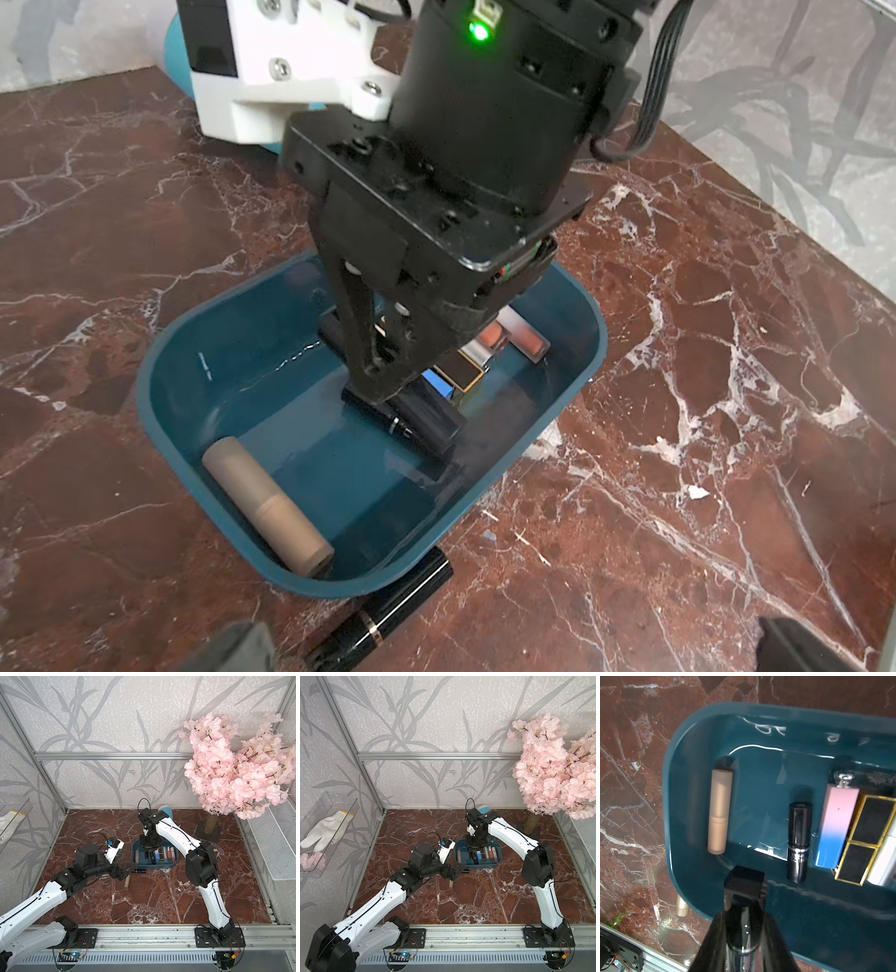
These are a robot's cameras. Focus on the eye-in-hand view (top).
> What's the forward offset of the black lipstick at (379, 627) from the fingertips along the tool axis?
103mm
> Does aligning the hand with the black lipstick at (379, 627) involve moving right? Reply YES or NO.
NO
